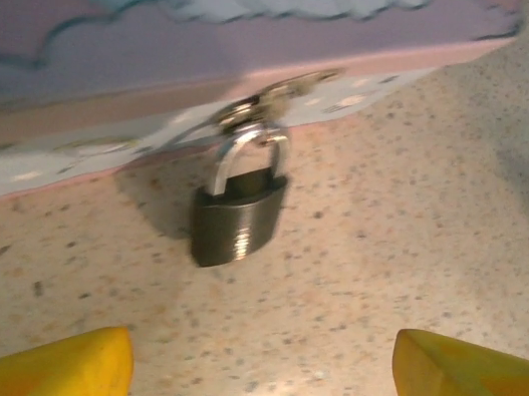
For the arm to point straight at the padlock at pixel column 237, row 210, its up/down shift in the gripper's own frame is 2.0 centimeters up.
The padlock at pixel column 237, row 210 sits 11.4 centimeters from the camera.
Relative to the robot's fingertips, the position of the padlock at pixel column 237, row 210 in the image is higher.
